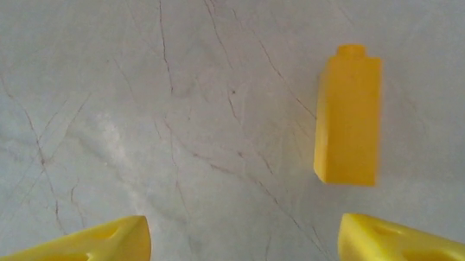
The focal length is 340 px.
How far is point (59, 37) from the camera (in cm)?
15.4
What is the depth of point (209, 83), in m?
0.141
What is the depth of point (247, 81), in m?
0.138
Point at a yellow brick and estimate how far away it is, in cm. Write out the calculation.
Position in the image: (347, 117)
Edge pixels: (344, 183), (352, 44)
Size in the image = sqrt((352 - 344)^2 + (183 - 44)^2) = 139 px
True size: about 4.3 cm
Distance from the camera = focal length * true size / size in the image = 340 * 4.3 / 139 = 10.5 cm
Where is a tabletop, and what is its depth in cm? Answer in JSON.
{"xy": [138, 26], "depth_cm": 14.8}
